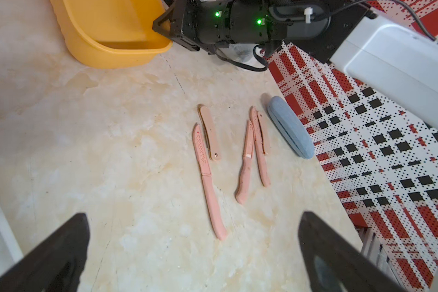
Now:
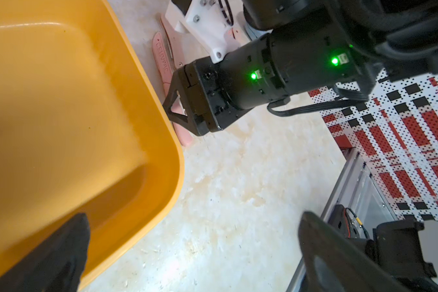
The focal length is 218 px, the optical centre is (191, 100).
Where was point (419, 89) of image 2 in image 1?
[432, 181]
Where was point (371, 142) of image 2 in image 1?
[387, 225]
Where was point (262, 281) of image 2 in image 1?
out of view
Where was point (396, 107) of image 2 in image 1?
[410, 195]
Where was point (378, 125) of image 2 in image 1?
[394, 210]
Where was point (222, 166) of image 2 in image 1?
[251, 257]
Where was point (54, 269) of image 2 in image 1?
on the gripper
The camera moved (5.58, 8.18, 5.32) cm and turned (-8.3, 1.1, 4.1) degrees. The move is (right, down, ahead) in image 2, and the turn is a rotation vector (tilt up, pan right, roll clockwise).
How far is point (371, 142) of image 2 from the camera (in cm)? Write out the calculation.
Same point in image 1: (387, 225)
Lens distortion: small, but non-square pixels can throw off triangulation
Depth: about 54.9 cm
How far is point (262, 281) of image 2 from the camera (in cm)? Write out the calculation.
Same point in image 1: out of view, so can't triangulate
Depth: about 28.5 cm
